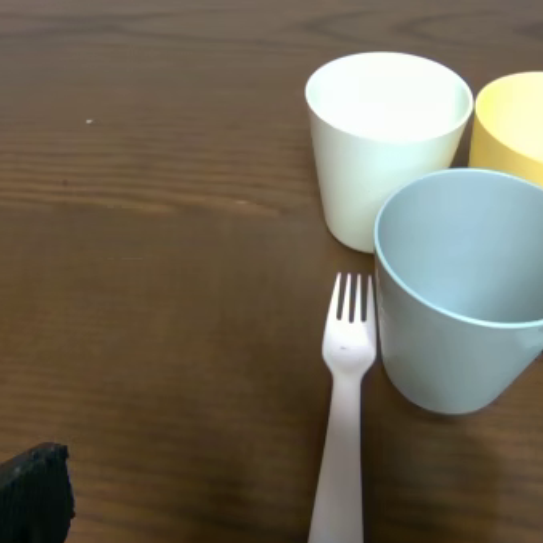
The distance from the gripper fingertips to the grey cup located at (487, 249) is what in inches?
6.0 inches

Figure out whether the fork lies left or right of the hand.
right

